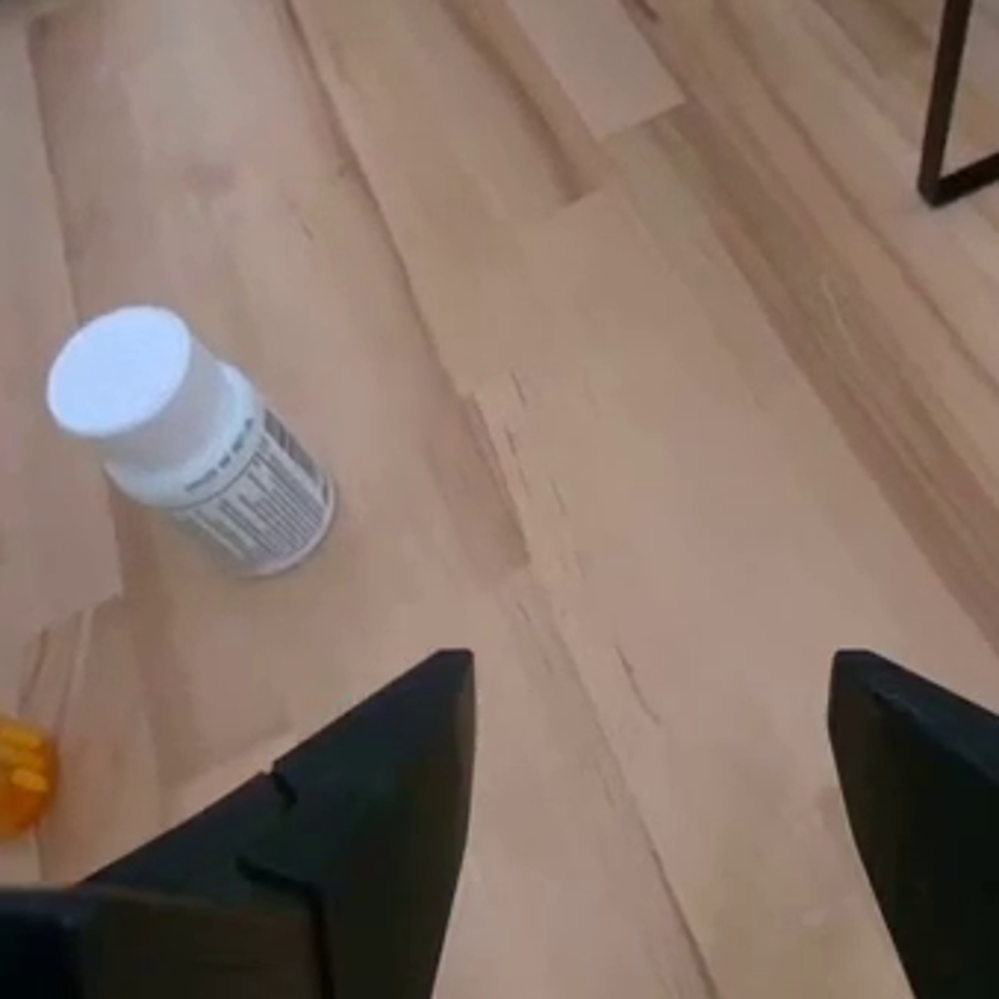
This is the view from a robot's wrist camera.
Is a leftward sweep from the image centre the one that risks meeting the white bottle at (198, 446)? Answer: Yes
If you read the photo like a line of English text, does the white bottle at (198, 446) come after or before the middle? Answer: Before
